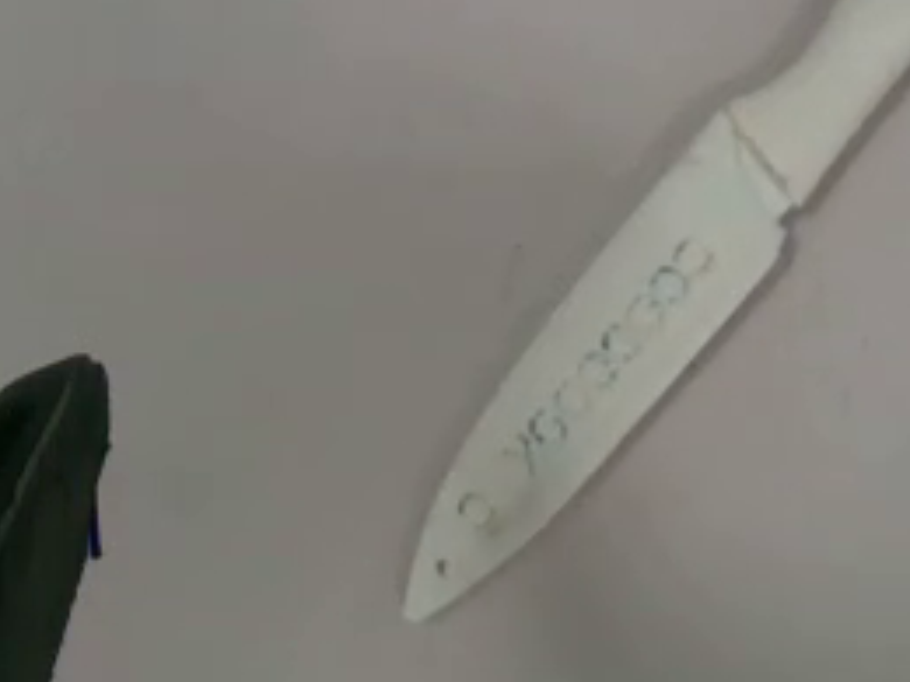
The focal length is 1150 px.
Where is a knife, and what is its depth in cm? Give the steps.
Location: (687, 257)
Edges: (679, 161), (782, 245)
Size in the image = √((782 − 679)² + (245 − 161)²) = 133 px
True size ≈ 2.5 cm
Depth = focal length × true size ÷ size in the image = 1150 × 2.5 ÷ 133 = 21.6 cm
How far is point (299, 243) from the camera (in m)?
0.233
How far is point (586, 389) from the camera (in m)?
0.220
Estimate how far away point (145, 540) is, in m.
0.234
